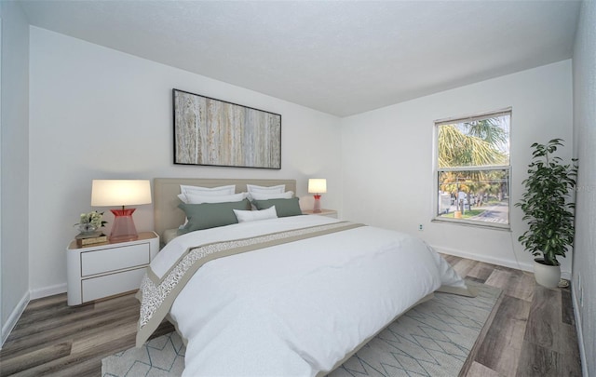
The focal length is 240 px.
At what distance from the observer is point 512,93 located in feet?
10.5

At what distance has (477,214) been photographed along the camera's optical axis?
366 centimetres

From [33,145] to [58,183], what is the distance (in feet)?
1.29

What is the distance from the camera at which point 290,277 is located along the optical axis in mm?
1351

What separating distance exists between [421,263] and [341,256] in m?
0.85

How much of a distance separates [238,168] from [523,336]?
3.48 meters

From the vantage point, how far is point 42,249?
235 centimetres

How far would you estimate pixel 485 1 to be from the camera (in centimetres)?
192

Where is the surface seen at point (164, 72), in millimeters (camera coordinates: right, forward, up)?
(-1649, 3012, 1437)

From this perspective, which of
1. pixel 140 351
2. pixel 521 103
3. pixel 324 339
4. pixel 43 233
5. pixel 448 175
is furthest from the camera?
pixel 448 175

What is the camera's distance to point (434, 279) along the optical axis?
2.10m

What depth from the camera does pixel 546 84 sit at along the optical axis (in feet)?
9.71

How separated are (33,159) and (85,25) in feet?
4.41

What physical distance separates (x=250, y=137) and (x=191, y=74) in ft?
3.69

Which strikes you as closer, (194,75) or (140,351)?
(140,351)

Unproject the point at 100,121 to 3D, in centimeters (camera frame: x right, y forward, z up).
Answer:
(-212, 261, 72)

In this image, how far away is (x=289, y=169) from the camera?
4.37m

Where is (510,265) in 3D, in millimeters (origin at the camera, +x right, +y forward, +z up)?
(2815, 3229, -1023)

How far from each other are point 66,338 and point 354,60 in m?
3.61

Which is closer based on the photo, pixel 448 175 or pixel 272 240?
pixel 272 240

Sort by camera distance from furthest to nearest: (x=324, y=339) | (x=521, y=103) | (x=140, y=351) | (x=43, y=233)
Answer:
(x=521, y=103) > (x=43, y=233) > (x=140, y=351) > (x=324, y=339)

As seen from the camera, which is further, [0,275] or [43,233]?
[43,233]

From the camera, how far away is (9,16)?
73.0 inches
